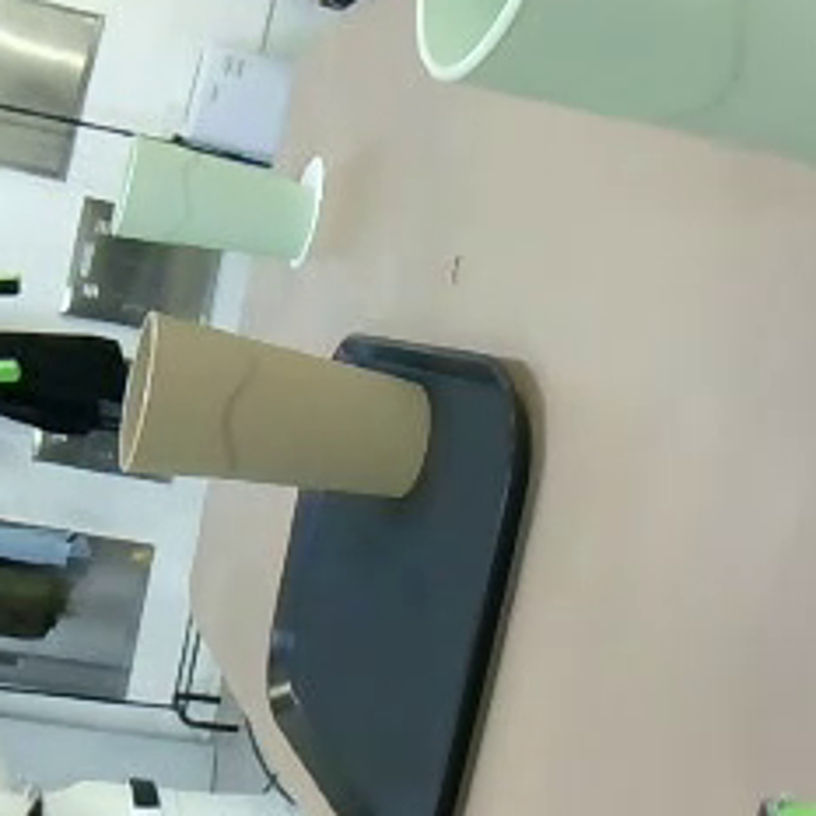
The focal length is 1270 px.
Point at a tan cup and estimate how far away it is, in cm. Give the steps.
Position in the image: (229, 408)
Endpoints: (268, 480), (286, 348)
Size in the image = √((286 − 268)² + (480 − 348)²) = 133 px
Physical size ≈ 7.0 cm
Distance = focal length × physical size ÷ size in the image = 1270 × 7.0 ÷ 133 = 66.8 cm
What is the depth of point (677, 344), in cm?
46.7
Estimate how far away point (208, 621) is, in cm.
118.0
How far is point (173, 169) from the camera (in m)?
1.022
